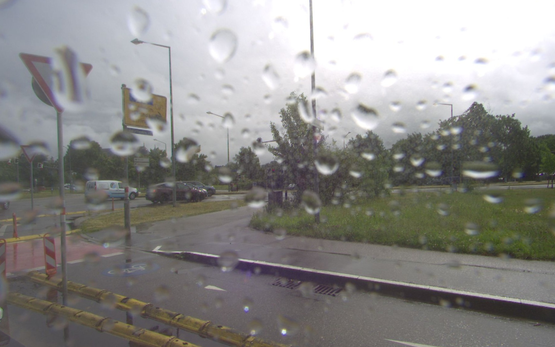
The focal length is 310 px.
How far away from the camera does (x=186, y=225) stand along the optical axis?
1148cm

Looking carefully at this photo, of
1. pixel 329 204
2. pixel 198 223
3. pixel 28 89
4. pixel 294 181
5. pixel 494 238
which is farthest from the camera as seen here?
pixel 294 181

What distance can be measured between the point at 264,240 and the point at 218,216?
23.1ft

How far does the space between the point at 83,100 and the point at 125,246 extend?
4.64m

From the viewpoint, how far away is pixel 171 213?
16.3 meters

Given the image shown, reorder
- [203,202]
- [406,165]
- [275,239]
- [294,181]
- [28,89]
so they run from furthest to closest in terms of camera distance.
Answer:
1. [406,165]
2. [203,202]
3. [294,181]
4. [275,239]
5. [28,89]

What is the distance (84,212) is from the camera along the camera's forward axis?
58.4 feet

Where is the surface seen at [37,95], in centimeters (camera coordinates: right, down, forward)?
(-329, -102, 439)

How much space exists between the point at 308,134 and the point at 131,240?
1055cm

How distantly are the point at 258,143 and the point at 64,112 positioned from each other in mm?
30353

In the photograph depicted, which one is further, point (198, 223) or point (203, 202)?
point (203, 202)

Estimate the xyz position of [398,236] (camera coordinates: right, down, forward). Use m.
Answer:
(2.72, 1.36, 6.95)

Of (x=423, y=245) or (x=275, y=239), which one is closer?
(x=423, y=245)

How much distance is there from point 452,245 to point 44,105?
7417 mm

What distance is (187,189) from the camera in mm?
25346

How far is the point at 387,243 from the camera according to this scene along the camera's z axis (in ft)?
22.4

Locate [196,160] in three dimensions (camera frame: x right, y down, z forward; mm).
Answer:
(-16296, -2506, 63175)

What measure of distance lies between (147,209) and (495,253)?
16.3 m

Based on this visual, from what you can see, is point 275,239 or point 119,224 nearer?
point 275,239

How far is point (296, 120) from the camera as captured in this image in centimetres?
1740

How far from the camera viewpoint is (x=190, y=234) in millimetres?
9257

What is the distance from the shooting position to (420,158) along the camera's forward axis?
62.6 meters

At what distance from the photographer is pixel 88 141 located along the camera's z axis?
183 inches
